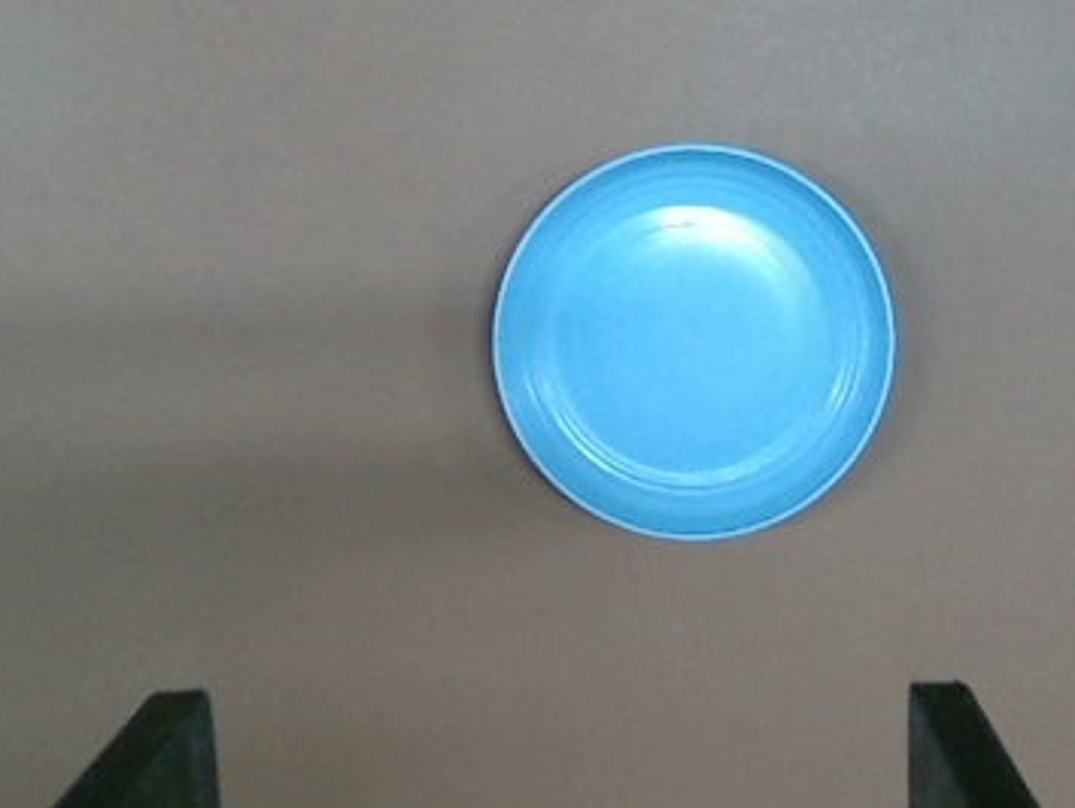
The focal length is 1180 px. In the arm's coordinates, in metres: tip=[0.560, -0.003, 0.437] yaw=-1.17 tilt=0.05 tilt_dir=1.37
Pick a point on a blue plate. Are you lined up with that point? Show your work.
Blue plate: pixel (693, 314)
Where the gripper would land: (651, 315)
Error right in the image ≈ 0.022 m
Error up in the image ≈ 0.000 m
Image right, in the arm's axes = (cos(yaw), sin(yaw)) = (cos(-1.17), sin(-1.17)) = (0.390, -0.921)
Image up, in the arm's axes = (-sin(yaw), cos(yaw)) = (0.921, 0.390)
Move = error right × image right + error up × image up = 0.022 × (0.390, -0.921) + 0.000 × (0.921, 0.390) = (0.009, -0.020) m
Target = tip + move = (0.560, -0.003) + (0.009, -0.020) = (0.569, -0.023) m
Distance to move = √(0.009² + (-0.020)²) = 0.022 m
Lined up (within 0.02 m)? 0.022 ≥ 0.02, so no
